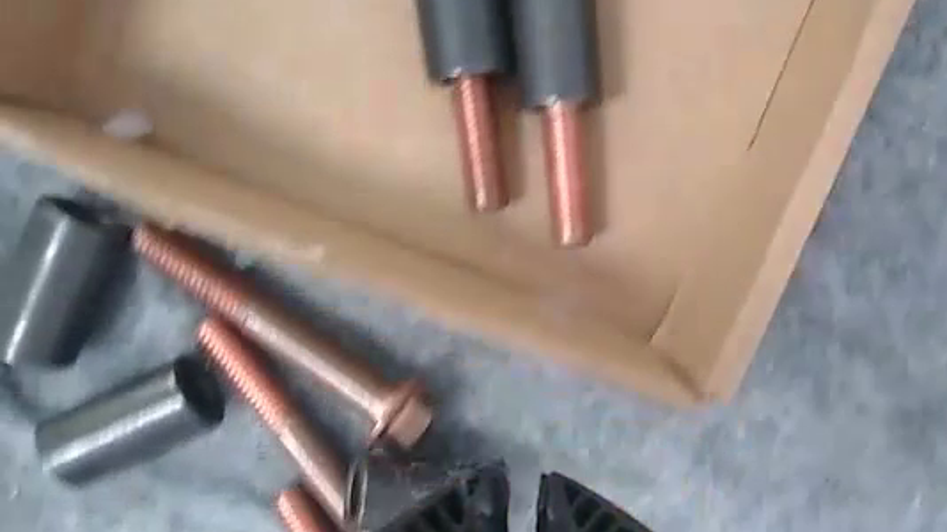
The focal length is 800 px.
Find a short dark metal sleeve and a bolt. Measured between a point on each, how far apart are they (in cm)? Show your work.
Short dark metal sleeve: at (155, 412), depth ≈ 17.4 cm
Bolt: at (399, 412), depth ≈ 17.8 cm
Gap in the image plane ≈ 5.2 cm
Depth gap = 17.8 - 17.4 = 0.4 cm
Total distance = √(gap in the image plane² + depth gap²) = √(5.2² + 0.4²) = 5.2 cm
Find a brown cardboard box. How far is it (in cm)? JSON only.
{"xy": [270, 57], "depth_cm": 17.3}
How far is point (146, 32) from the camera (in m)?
0.171
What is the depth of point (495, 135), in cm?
17.1
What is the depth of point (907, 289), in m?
0.191
